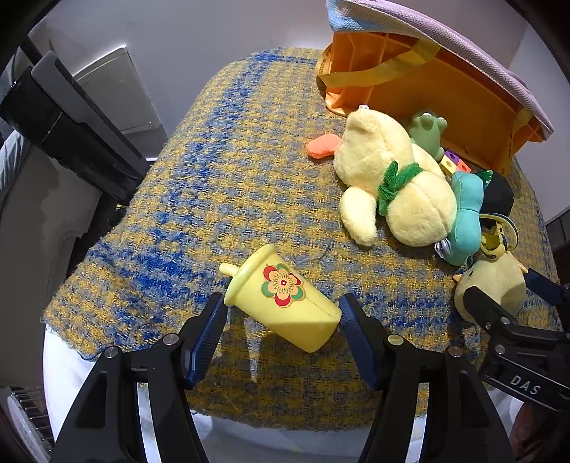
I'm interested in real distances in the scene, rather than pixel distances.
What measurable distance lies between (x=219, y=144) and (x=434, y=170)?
19.7cm

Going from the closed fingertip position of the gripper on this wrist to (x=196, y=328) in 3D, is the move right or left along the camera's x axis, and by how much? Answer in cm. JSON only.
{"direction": "left", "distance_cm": 3.4}

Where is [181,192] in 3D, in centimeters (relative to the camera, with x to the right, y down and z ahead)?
(-8.5, -4.3, 17.2)

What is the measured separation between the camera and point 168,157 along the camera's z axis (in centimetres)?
18.7

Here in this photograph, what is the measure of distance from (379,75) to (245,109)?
0.481ft

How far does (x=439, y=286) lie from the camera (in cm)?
13.9

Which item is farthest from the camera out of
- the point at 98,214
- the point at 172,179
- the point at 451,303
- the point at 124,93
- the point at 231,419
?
the point at 98,214

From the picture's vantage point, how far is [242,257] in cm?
15.2

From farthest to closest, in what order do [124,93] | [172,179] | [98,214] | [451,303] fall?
[98,214], [124,93], [172,179], [451,303]

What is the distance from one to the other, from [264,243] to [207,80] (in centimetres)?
50.5

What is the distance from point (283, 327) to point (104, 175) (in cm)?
61.2

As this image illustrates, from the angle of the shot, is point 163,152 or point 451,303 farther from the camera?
point 163,152

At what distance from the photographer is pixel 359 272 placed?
0.478 ft

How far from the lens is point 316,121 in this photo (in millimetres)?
200

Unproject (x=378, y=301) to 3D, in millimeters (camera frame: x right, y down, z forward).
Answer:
(68, 42, 137)

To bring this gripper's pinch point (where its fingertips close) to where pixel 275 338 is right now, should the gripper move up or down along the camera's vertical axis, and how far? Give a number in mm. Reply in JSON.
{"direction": "down", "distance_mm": 27}

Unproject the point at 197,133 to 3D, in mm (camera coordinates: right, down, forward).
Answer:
(-87, -113, 197)

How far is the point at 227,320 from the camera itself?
13.4 centimetres

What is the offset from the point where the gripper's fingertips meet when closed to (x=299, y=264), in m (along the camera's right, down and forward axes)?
(0.013, -0.019, 0.018)

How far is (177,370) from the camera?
0.061m

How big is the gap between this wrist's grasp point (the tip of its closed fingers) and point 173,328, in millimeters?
79

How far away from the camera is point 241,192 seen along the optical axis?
0.170 m

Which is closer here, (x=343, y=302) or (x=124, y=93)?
(x=343, y=302)

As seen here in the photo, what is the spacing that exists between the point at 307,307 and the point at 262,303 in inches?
0.86

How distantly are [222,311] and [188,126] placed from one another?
0.679ft

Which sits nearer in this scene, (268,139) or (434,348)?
(434,348)

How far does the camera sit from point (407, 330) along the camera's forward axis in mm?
128
